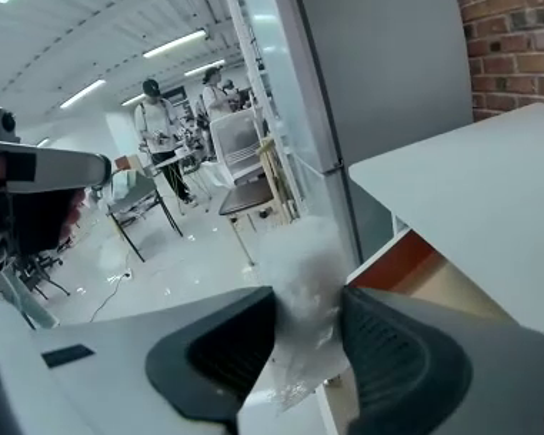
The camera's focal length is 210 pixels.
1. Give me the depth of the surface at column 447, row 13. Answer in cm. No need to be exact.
around 30 centimetres
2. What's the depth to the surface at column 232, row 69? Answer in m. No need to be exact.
around 3.47 metres
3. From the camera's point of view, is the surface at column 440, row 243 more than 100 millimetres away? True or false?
true
